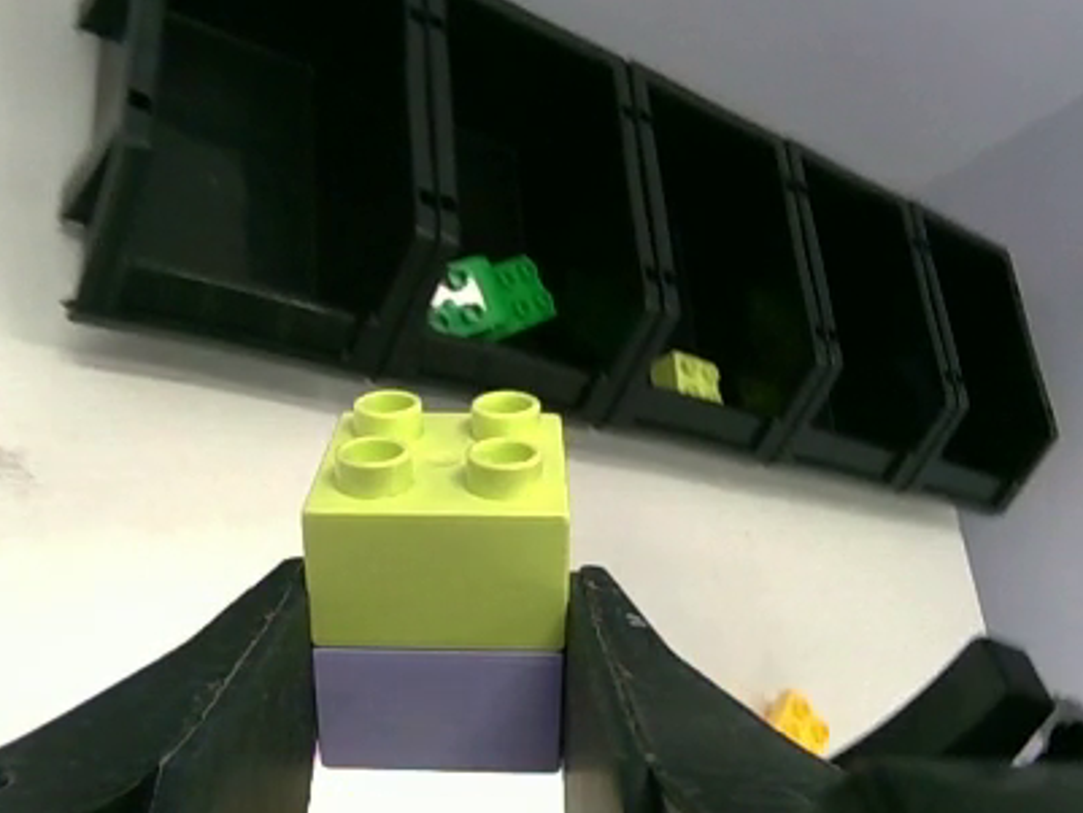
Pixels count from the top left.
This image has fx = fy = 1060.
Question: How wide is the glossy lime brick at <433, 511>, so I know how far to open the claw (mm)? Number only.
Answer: 30

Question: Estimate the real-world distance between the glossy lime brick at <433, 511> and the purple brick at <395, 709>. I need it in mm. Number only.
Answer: 28

